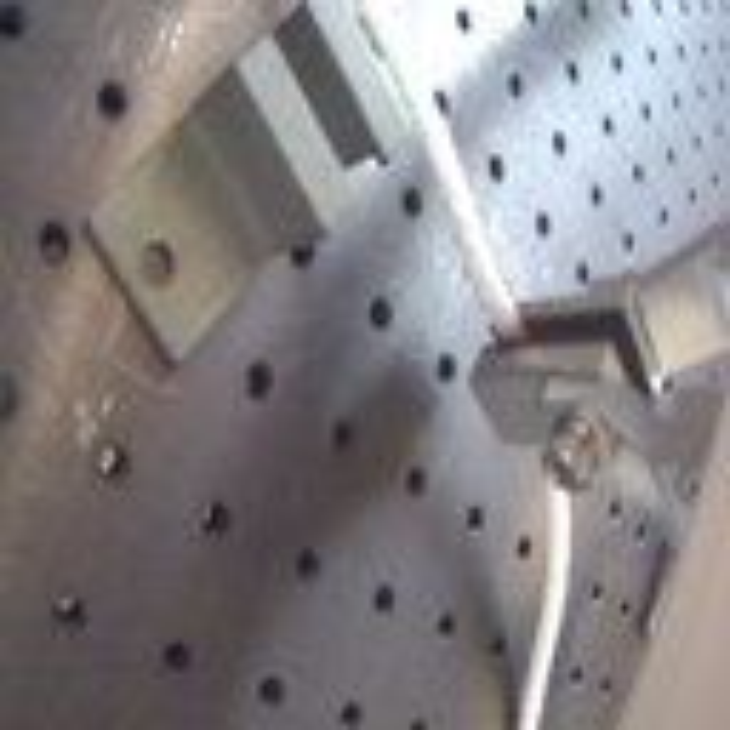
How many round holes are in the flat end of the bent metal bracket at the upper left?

One

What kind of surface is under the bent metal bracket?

A metal board with holes

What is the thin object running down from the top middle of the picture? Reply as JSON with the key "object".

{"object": "white cable"}

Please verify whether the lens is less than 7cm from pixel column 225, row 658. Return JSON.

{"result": false}

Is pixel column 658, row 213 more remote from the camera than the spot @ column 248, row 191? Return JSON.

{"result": true}

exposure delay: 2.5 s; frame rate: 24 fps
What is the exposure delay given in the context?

The exposure delay is 2.5 s.

